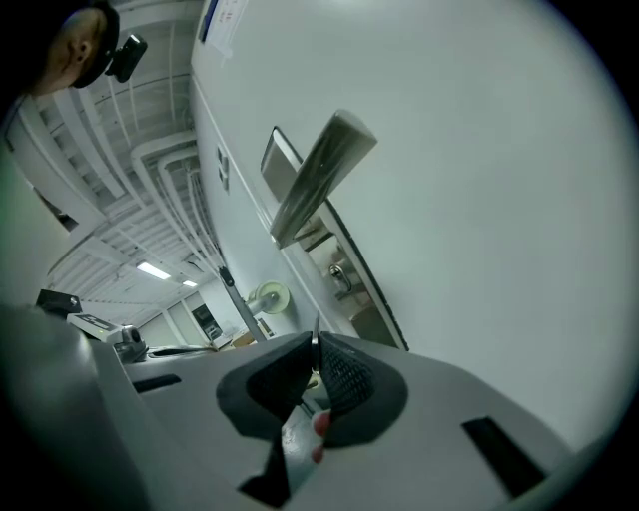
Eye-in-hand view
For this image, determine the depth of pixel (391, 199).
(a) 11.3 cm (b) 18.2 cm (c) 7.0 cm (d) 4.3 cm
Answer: a
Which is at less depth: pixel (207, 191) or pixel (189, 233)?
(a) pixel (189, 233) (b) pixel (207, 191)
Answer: b
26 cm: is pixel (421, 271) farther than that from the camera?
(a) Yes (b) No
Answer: b
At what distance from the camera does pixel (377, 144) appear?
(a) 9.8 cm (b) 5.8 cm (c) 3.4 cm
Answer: a
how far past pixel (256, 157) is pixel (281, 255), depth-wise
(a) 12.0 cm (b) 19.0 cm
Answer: b
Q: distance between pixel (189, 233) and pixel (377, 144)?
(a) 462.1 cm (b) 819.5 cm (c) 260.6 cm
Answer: c
